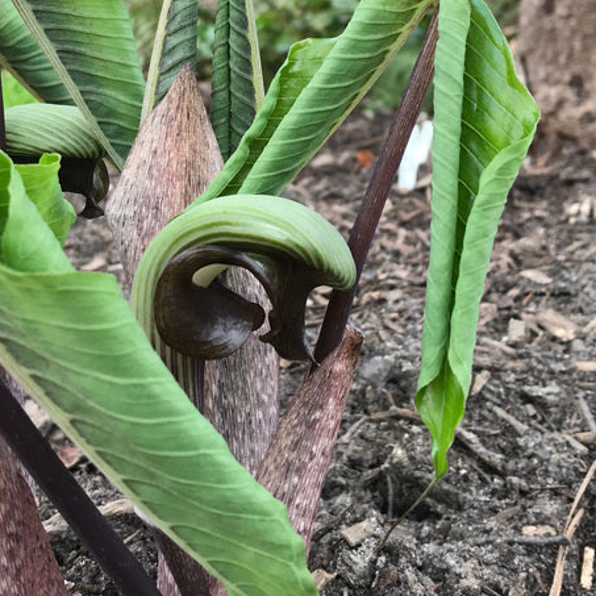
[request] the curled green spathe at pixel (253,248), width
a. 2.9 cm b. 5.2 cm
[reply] b
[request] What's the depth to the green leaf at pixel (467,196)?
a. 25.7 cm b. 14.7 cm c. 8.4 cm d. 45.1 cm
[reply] a
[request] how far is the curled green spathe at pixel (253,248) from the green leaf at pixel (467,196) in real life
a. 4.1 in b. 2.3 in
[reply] b
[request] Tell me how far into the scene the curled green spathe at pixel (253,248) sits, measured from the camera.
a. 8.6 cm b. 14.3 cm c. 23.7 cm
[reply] c
